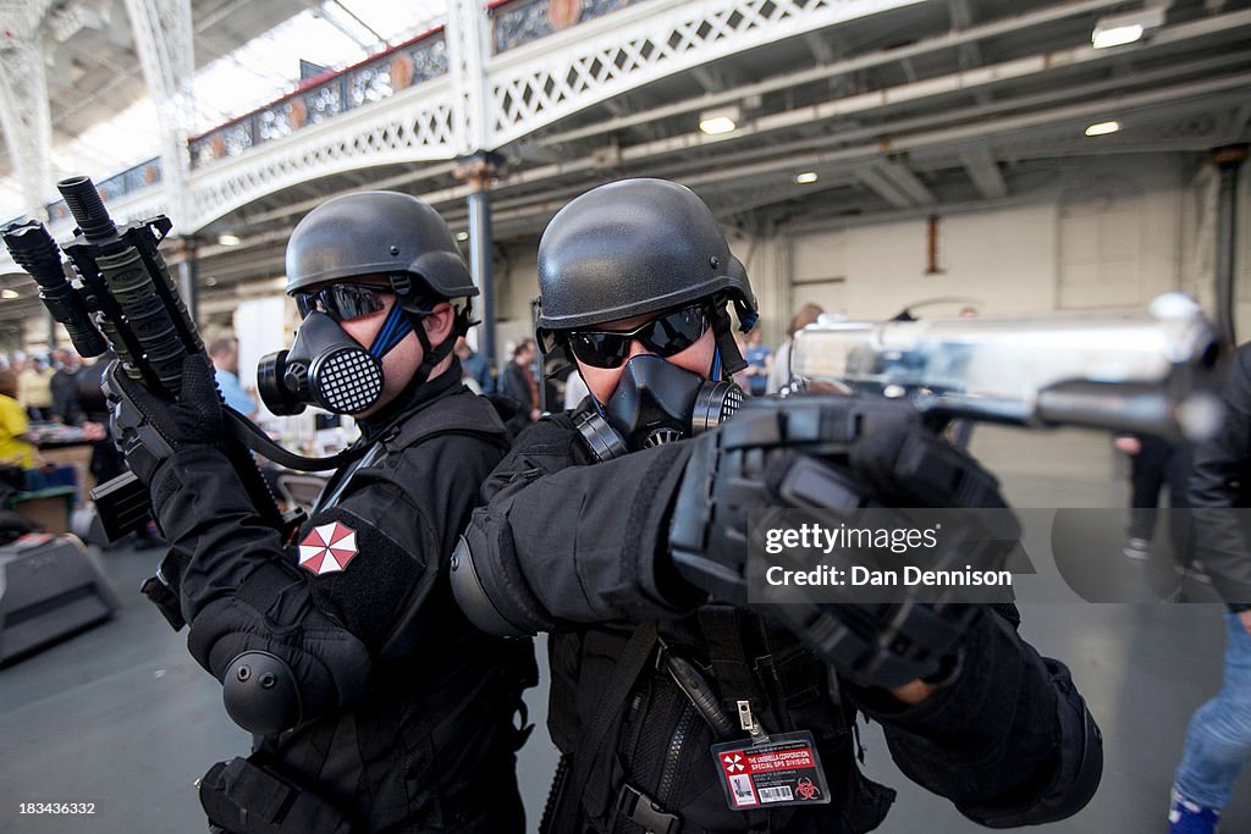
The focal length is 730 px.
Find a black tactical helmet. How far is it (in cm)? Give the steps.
Pixel: (634, 257)
Opposite edges: (539, 266), (727, 247)
Span in pixels = sqrt((727 - 539)**2 + (266 - 247)**2) = 189 px
Real span ~ 22.0 cm
Distance = focal length * real span / span in pixels = 730 * 22.0 / 189 = 85.0 cm
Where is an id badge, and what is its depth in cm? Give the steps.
Pixel: (772, 772)
Opposite edges: (717, 766), (825, 774)
Span in pixels = sqrt((825 - 717)**2 + (774 - 766)**2) = 108 px
Real span ~ 10.5 cm
Distance = focal length * real span / span in pixels = 730 * 10.5 / 108 = 71.0 cm
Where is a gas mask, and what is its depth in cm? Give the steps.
Pixel: (657, 408)
Opposite edges: (578, 430), (737, 385)
Span in pixels = sqrt((737 - 578)**2 + (430 - 385)**2) = 165 px
Real span ~ 17.9 cm
Distance = focal length * real span / span in pixels = 730 * 17.9 / 165 = 79.2 cm
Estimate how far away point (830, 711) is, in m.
0.739
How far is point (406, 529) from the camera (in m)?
0.921
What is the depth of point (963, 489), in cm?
41.9
